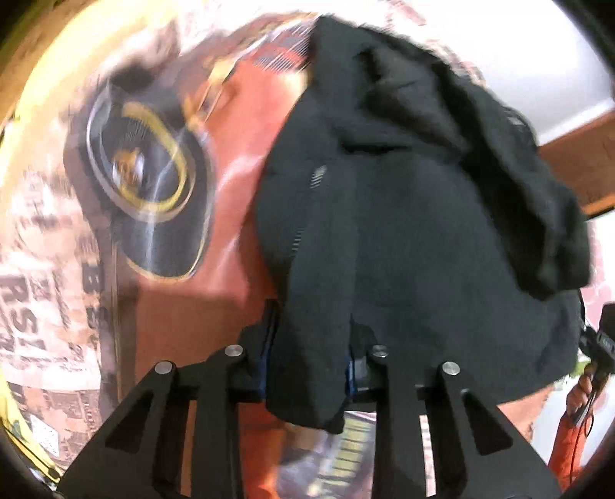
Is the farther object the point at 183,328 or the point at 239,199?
the point at 239,199

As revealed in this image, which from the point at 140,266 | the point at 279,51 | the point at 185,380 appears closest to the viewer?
the point at 185,380

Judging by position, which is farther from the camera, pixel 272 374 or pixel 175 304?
pixel 175 304

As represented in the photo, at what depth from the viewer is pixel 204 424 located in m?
0.043

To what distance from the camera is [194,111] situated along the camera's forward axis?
6.11 inches

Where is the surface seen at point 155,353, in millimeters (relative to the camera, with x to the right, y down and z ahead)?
(-99, 69, 118)

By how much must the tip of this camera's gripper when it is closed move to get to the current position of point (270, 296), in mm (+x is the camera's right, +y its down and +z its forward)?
(-25, -2, 23)

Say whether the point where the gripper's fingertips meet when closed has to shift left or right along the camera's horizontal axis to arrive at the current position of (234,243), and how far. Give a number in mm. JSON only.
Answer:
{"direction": "left", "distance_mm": 49}

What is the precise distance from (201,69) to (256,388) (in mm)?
265

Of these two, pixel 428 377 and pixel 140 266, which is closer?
pixel 428 377

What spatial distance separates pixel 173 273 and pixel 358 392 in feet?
0.422

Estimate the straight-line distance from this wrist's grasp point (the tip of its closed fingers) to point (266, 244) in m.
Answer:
0.045

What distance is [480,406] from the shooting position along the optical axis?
0.146 feet

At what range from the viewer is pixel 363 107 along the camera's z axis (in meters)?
0.191

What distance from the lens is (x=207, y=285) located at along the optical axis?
0.141 m

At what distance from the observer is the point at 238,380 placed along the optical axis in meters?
0.067

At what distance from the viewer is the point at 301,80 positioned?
0.688ft

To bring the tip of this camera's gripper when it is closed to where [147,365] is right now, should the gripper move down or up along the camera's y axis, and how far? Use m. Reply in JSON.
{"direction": "down", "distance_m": 0.043}

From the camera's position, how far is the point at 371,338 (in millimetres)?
88

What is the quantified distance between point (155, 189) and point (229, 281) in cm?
8.5

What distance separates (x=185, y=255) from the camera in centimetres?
14.0

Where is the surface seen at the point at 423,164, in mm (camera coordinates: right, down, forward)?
(94, -68, 167)

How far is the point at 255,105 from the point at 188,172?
0.270 feet

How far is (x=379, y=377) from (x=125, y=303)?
152 mm

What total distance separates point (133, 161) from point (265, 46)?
215 mm

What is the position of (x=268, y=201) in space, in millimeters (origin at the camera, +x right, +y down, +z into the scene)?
(-26, -30, 149)

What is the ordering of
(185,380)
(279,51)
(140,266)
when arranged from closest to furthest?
(185,380)
(140,266)
(279,51)
